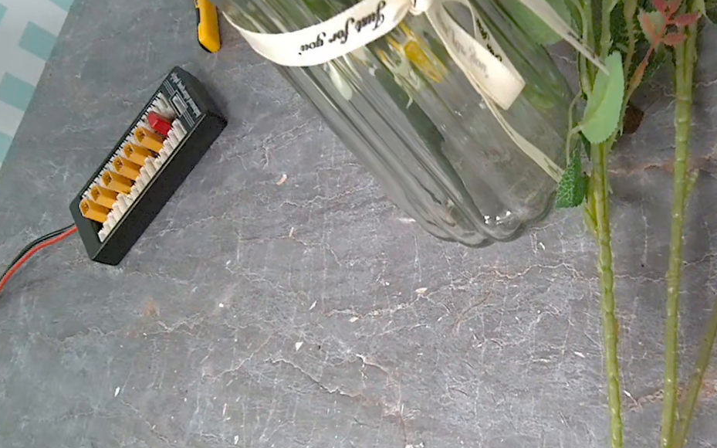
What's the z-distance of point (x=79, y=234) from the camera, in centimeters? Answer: In camera coordinates, point (x=79, y=234) has a depth of 52.5 centimeters.
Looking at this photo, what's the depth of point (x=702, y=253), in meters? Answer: Relative to the camera, point (x=702, y=253) sits at a depth of 0.207 meters.
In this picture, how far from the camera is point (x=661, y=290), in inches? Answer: Point (x=661, y=290) sits 8.4 inches from the camera.
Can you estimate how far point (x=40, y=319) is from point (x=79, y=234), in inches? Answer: The real-world distance between point (x=79, y=234) and point (x=40, y=319) is approximately 2.9 inches.
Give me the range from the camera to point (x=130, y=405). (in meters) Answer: From the lens, point (x=130, y=405) is about 0.417 meters away.
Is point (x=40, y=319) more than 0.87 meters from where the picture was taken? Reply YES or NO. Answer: NO.
